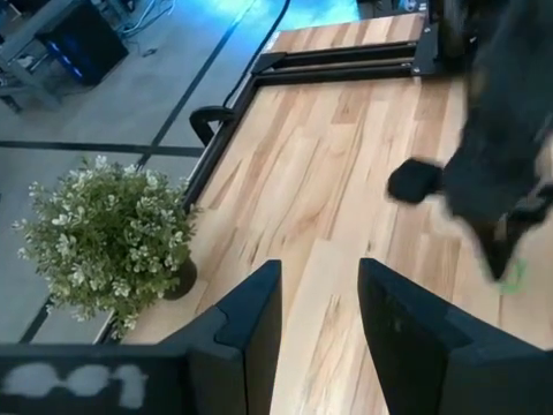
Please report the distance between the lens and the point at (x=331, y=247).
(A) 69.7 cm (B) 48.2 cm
B

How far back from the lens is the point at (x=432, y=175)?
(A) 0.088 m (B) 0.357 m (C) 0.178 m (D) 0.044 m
B

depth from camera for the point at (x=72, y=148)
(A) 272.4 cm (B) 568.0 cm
A

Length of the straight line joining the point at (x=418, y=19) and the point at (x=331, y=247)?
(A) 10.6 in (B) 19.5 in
B

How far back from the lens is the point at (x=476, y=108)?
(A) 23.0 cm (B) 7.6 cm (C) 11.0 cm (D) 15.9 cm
A

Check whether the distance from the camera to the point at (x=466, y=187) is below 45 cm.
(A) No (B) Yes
B

